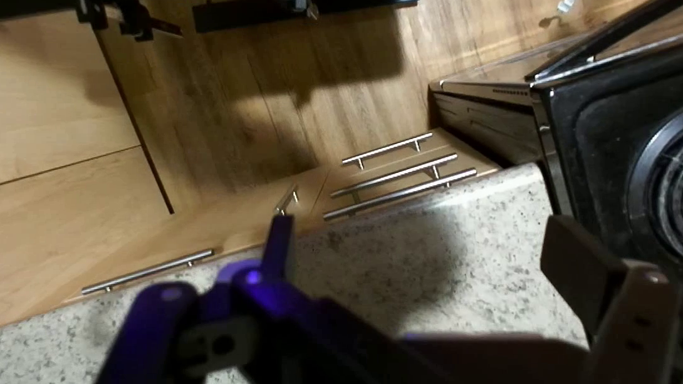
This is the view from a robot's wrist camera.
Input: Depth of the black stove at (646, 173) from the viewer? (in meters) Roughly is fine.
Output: 0.46 m, roughly.
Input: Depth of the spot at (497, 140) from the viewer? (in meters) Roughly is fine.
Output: 0.68 m, roughly.
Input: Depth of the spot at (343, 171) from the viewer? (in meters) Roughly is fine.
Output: 1.06 m, roughly.
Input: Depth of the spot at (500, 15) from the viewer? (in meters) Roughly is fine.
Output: 1.28 m, roughly.
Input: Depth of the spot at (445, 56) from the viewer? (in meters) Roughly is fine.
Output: 1.31 m, roughly.
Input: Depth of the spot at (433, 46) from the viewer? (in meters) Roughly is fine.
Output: 1.31 m, roughly.
